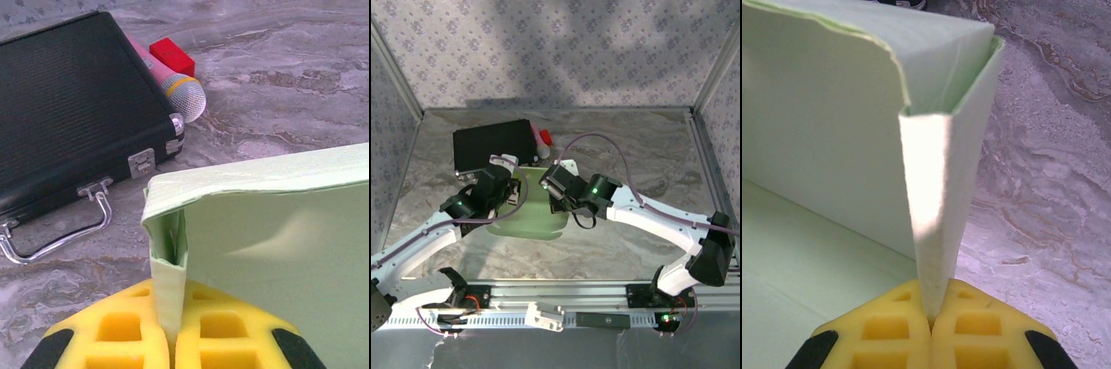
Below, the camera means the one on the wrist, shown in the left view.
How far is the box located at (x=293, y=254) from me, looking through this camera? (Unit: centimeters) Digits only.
12.9
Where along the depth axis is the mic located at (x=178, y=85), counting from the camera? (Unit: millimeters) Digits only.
325
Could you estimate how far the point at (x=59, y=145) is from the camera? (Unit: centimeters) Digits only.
26.6
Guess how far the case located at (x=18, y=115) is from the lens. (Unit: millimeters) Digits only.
280
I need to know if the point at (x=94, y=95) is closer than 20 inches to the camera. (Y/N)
Y
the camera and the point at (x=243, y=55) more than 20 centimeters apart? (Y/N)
Y
